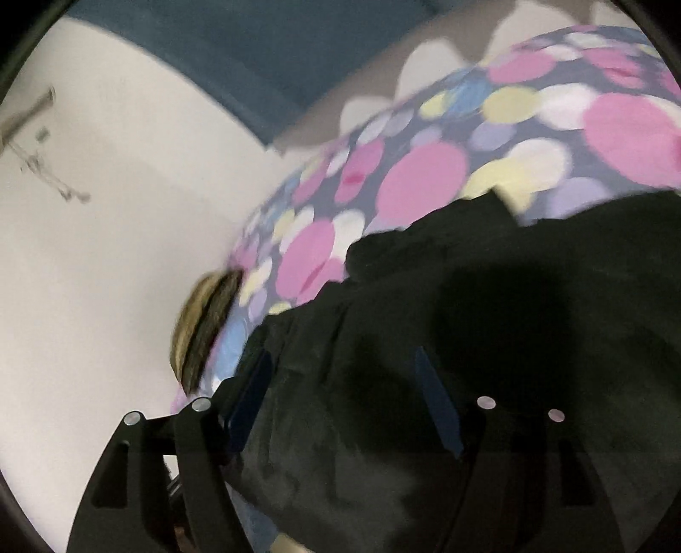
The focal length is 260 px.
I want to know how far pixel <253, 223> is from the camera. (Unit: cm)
Roughly 89.9 centimeters.
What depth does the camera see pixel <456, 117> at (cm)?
I'd say 33.8 centimeters.
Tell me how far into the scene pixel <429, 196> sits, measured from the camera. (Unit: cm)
32.0 centimeters from the camera.
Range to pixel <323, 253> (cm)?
About 44.2 centimeters from the camera.
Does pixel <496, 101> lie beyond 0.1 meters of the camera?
yes
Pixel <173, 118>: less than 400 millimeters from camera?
no
